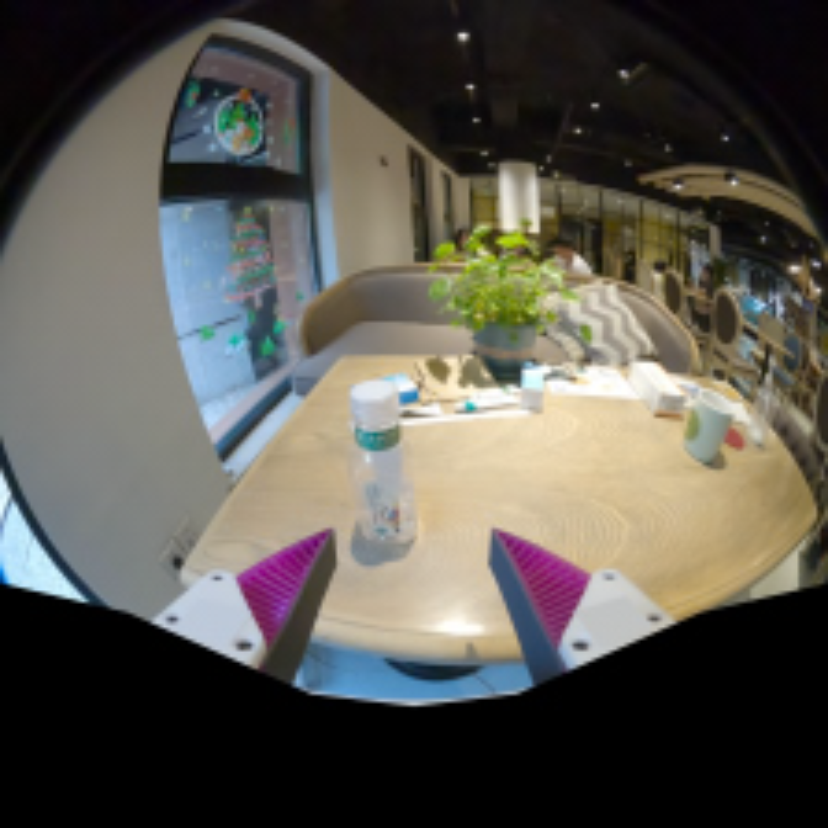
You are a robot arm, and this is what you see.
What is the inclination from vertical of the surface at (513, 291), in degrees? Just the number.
28

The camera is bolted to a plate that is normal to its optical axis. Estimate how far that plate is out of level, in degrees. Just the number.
59

